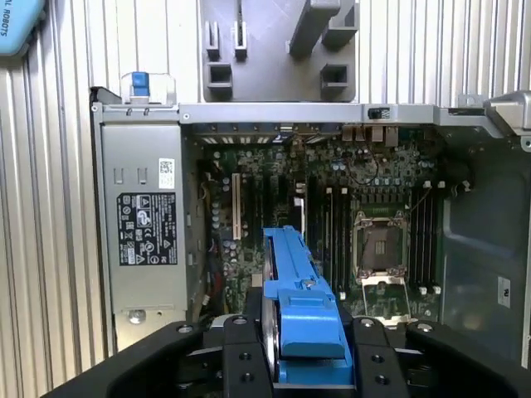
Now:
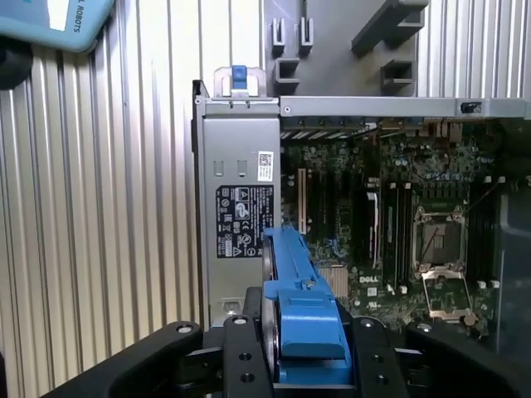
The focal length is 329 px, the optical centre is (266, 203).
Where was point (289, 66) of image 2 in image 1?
[221, 70]
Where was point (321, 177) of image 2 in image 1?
[258, 181]
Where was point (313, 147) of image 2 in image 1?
[249, 151]
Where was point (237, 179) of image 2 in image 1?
[138, 186]
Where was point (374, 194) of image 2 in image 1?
[301, 199]
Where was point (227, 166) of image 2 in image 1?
[128, 173]
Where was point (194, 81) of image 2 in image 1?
[93, 88]
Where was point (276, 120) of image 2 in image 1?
[176, 127]
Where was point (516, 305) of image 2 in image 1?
[456, 311]
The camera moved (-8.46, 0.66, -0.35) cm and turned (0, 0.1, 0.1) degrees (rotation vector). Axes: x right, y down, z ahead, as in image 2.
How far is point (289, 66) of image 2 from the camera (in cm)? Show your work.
Same point in image 1: (221, 70)
Lens distortion: small
Without the rotation = (221, 70) rotated by (0, -0.1, -0.1) degrees = (220, 70)
Shift in x = 220 − 289 = -69 px
Pixels from centre = 220 − 266 = -46 px
Depth = (focal length × move right − pixels from centre × move ahead) ÷ shift = (329 × (-8.46) − (-46) × (-0.35)) ÷ (-69) = (-2783.34 − 16.1) ÷ (-69) = -2799.44 ÷ (-69) = 40.6 cm
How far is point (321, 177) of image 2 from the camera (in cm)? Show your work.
Same point in image 1: (258, 181)
Lens distortion: small
Without the rotation = (258, 181) rotated by (0, -0.1, -0.1) degrees = (257, 181)
Shift in x = 257 − 321 = -64 px
Pixels from centre = 257 − 266 = -9 px
Depth = (focal length × move right − pixels from centre × move ahead) ÷ shift = (329 × (-8.46) − (-9) × (-0.35)) ÷ (-64) = (-2783.34 − 3.15) ÷ (-64) = -2786.49 ÷ (-64) = 43.5 cm
